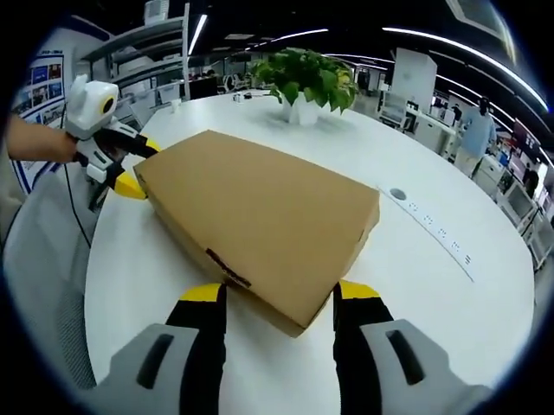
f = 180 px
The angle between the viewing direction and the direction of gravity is 47 degrees.
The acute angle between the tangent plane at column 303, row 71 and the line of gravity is 9 degrees.
